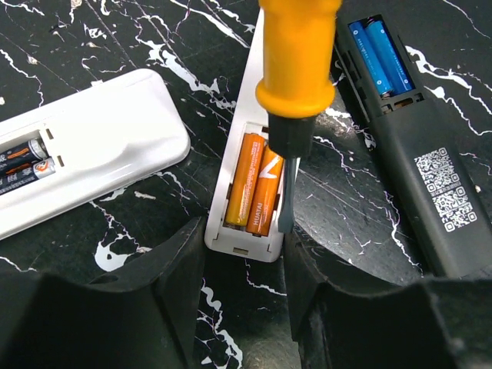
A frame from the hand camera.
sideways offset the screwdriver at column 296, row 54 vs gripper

1.3cm right

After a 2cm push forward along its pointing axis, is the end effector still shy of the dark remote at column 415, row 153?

Yes

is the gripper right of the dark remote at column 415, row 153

No

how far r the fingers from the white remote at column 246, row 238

Approximately 1.1cm

